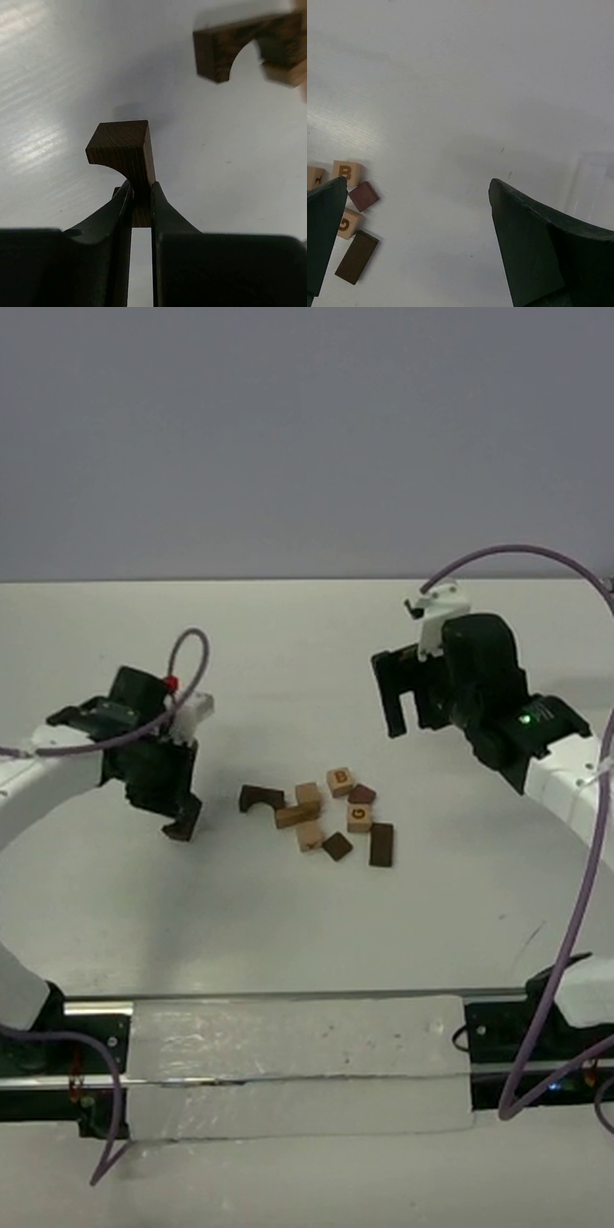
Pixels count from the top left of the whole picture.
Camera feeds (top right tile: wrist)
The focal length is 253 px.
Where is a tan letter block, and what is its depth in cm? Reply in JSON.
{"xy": [345, 171], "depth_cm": 31.3}
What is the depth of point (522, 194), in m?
0.11
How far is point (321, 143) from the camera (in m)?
0.34
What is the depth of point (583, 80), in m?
0.38
